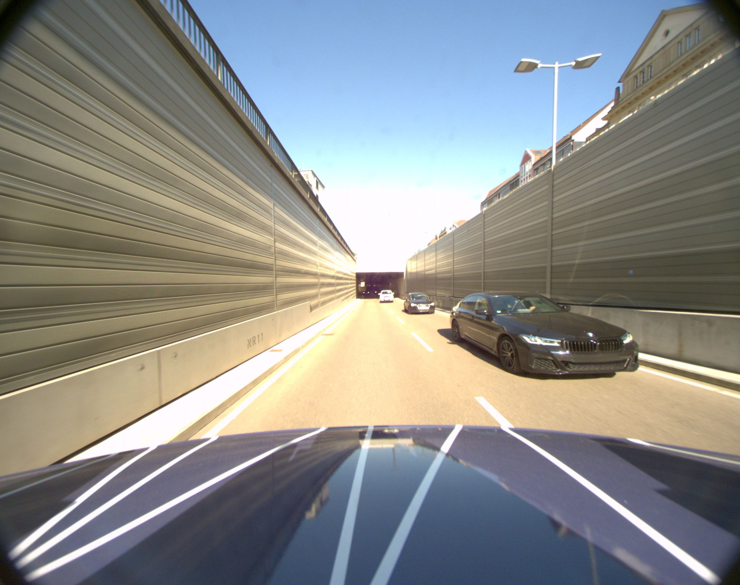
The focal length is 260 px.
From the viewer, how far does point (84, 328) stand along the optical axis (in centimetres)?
249

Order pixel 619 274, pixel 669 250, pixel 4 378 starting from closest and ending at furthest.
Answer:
pixel 4 378 → pixel 669 250 → pixel 619 274

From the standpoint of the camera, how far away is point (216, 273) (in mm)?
4627

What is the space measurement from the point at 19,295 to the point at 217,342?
104 inches

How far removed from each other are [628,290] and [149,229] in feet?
28.8

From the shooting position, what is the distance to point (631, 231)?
5573mm

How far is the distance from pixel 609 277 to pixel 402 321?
9268 mm

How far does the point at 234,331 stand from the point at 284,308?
2.85 metres

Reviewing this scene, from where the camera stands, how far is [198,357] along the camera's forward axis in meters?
4.02

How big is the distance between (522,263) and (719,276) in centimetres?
555

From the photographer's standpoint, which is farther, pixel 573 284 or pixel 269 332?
pixel 573 284

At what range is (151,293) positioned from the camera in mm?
3243

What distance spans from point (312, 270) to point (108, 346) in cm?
938

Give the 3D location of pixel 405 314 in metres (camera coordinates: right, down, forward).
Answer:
(2.44, 1.34, 18.50)

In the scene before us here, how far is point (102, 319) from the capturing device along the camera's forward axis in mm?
2648

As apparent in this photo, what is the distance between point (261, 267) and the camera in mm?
6467

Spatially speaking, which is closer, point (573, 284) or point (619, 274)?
point (619, 274)

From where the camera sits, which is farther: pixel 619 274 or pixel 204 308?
pixel 619 274

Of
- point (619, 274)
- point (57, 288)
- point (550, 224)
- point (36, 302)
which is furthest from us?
point (550, 224)

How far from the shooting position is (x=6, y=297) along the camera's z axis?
1.95m

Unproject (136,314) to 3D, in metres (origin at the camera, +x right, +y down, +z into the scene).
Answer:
(-2.75, 0.22, 3.04)

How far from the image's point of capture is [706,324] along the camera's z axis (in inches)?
168

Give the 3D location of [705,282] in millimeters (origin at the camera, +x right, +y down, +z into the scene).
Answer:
(5613, -215, 4370)
